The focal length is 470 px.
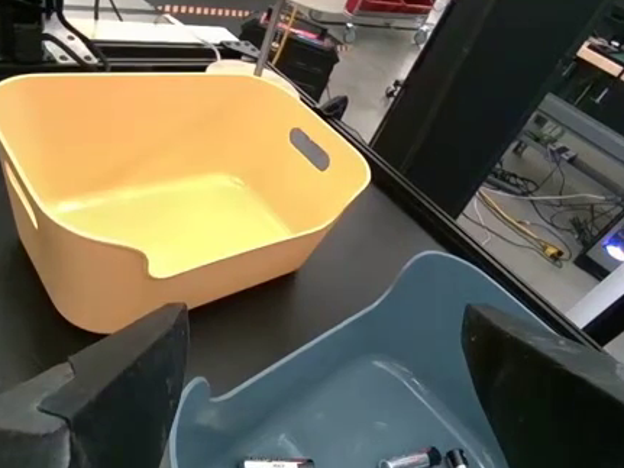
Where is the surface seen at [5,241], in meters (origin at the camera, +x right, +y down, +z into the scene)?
(-0.255, 0.006, 0.368)

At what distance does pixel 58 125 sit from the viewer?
39.1 centimetres

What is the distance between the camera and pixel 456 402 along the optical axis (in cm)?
39.8

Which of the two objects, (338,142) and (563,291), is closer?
(338,142)

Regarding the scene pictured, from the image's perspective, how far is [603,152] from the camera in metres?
2.563

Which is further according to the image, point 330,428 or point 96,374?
point 330,428

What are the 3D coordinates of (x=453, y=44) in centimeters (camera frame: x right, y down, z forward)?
(39.0, -52.6, 133.7)

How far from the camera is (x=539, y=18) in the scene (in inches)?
50.67

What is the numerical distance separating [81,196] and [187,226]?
4.15 inches

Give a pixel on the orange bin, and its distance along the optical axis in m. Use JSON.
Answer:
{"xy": [173, 199], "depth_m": 0.491}

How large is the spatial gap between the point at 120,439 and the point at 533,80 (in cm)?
159.6

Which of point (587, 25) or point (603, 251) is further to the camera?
point (603, 251)

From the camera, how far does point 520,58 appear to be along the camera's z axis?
135.6cm

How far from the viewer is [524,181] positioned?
2731 mm

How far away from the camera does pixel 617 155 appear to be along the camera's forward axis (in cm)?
248.1

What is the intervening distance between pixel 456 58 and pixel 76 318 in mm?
1260

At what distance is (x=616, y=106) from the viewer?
102.15 inches

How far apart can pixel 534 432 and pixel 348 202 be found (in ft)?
1.121
